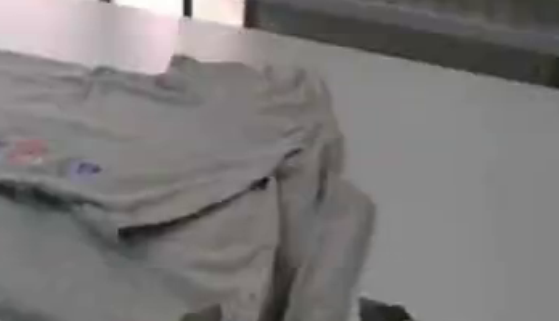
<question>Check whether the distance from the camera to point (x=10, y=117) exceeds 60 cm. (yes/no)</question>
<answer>no</answer>
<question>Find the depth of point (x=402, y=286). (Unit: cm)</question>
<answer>33.3 cm</answer>
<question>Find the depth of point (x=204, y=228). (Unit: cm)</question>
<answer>35.9 cm</answer>
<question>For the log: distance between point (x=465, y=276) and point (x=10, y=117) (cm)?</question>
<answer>40.2 cm</answer>
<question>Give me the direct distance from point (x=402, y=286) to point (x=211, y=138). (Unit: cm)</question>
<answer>22.2 cm</answer>
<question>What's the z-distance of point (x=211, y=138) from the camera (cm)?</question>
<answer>47.6 cm</answer>
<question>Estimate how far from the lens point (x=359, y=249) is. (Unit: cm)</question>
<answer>36.1 cm</answer>
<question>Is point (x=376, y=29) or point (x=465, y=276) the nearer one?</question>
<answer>point (x=465, y=276)</answer>
